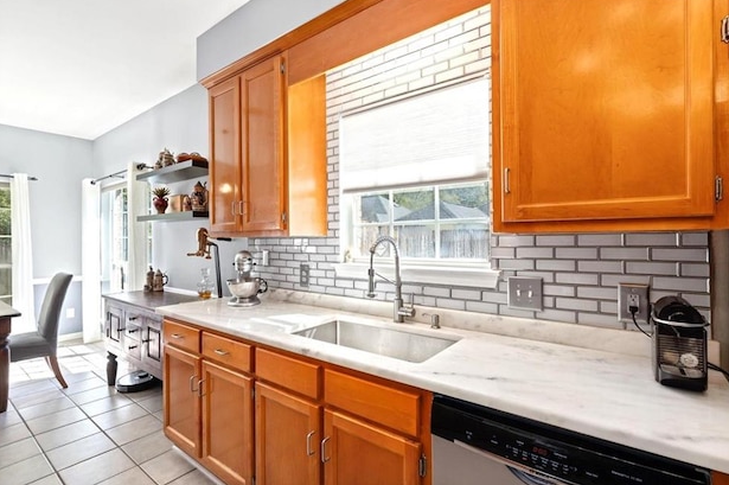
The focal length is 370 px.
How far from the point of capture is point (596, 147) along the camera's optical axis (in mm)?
1112

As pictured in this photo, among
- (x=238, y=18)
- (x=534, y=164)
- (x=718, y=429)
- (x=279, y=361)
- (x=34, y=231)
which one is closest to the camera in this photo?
(x=718, y=429)

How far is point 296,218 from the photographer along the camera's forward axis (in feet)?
7.11

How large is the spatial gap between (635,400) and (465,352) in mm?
521

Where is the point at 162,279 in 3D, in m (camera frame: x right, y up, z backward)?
(-2.00, -0.37, -3.70)

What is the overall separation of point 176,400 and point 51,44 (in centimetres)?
274

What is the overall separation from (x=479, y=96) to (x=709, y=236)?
104 centimetres

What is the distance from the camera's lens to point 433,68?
1.87 m

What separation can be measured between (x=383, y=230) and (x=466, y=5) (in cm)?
118

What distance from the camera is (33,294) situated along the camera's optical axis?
4639 mm

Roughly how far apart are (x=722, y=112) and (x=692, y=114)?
6 centimetres

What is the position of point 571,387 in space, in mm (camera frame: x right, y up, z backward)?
(592, -413, -1045)

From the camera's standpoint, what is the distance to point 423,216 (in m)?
2.03

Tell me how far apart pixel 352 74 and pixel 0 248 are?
195 inches

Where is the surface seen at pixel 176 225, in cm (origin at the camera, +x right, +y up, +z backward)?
(-189, 17, -374)

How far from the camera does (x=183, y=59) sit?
10.0 ft

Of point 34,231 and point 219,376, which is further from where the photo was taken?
point 34,231

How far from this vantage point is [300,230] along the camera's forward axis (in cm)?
218

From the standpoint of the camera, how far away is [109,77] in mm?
3343

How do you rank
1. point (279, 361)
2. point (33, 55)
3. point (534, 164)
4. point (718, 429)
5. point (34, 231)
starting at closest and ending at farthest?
1. point (718, 429)
2. point (534, 164)
3. point (279, 361)
4. point (33, 55)
5. point (34, 231)

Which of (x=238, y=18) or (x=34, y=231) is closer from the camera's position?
(x=238, y=18)

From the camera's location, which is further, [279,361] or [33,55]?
[33,55]

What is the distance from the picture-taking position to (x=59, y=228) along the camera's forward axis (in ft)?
16.1
